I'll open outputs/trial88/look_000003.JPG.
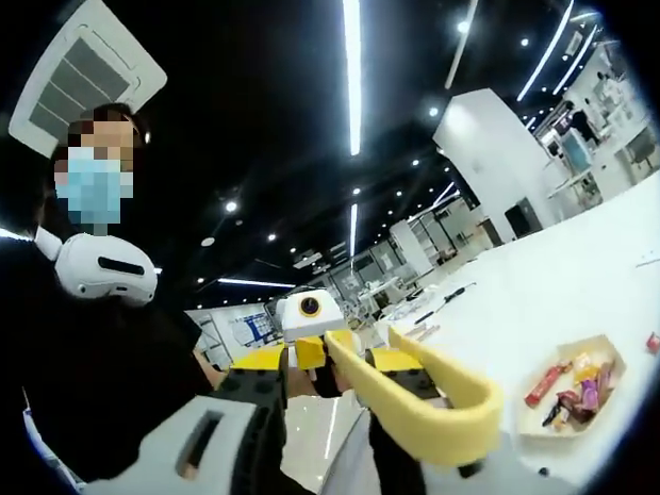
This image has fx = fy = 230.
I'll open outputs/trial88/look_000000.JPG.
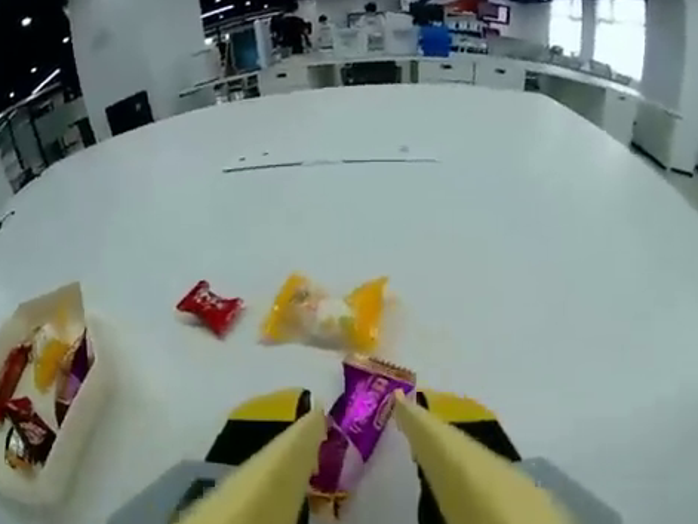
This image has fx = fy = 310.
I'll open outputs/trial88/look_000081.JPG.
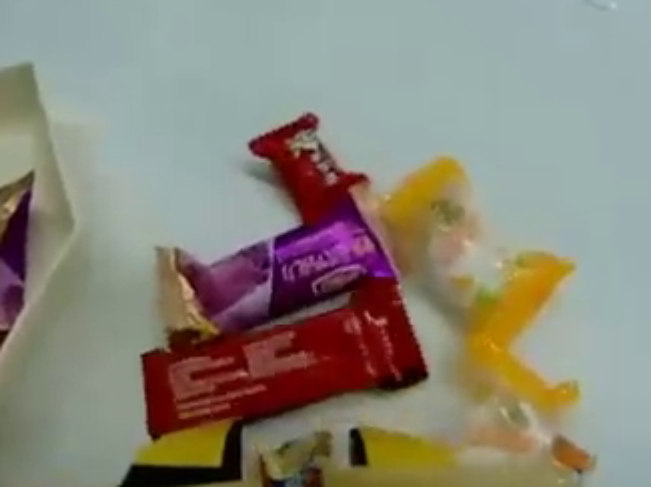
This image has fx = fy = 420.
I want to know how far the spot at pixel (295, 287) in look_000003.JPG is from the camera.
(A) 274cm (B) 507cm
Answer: (B) 507cm
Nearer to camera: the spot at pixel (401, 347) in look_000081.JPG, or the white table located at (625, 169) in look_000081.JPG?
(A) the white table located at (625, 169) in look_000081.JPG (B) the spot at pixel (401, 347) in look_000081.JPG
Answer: (B) the spot at pixel (401, 347) in look_000081.JPG
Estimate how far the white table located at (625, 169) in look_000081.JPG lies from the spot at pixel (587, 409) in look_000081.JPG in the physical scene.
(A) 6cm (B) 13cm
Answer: (B) 13cm
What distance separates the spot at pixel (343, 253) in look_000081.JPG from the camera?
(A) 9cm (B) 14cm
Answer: (B) 14cm
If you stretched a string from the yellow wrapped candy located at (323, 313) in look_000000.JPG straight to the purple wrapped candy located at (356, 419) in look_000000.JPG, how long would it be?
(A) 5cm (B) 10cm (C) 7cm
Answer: (C) 7cm
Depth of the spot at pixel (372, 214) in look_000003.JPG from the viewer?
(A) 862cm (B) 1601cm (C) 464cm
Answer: (C) 464cm
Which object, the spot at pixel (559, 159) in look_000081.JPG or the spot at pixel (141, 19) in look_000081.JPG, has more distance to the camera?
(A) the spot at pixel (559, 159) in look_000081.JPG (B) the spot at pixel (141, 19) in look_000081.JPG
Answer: (B) the spot at pixel (141, 19) in look_000081.JPG
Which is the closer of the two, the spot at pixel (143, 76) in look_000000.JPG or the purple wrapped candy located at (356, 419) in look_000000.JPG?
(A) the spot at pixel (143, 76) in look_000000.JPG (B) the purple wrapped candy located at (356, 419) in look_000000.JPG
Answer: (B) the purple wrapped candy located at (356, 419) in look_000000.JPG
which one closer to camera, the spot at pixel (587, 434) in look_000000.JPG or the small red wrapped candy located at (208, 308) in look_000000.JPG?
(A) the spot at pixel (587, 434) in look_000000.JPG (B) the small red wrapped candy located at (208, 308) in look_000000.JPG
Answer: (A) the spot at pixel (587, 434) in look_000000.JPG
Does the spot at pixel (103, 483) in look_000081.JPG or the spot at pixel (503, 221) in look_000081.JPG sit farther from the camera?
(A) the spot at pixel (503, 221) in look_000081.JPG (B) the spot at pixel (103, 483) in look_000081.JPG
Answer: (A) the spot at pixel (503, 221) in look_000081.JPG
